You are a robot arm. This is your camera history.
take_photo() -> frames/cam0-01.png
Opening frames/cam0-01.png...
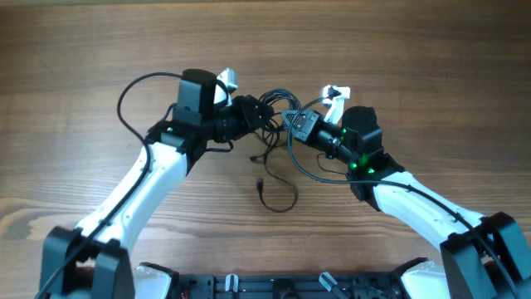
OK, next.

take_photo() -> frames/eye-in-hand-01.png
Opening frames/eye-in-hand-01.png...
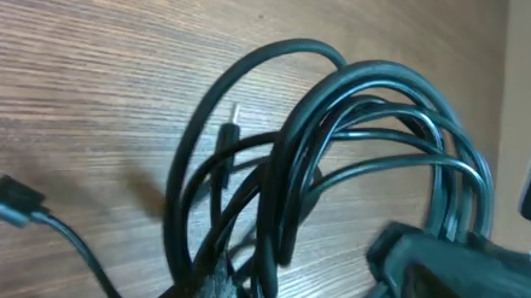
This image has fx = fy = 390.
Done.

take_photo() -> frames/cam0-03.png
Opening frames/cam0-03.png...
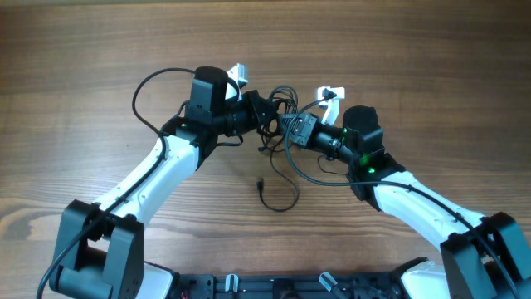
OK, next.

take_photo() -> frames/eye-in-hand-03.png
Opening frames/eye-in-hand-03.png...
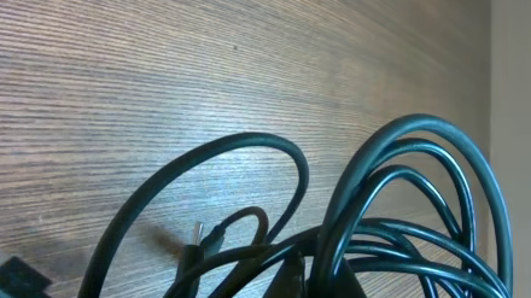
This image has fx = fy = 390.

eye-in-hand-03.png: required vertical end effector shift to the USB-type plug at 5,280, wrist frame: Down 2.1 inches.
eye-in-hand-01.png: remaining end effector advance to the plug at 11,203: 2.9 inches.
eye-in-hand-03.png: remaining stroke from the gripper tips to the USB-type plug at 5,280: 1.9 inches.
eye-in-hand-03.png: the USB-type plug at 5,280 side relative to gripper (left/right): Left.
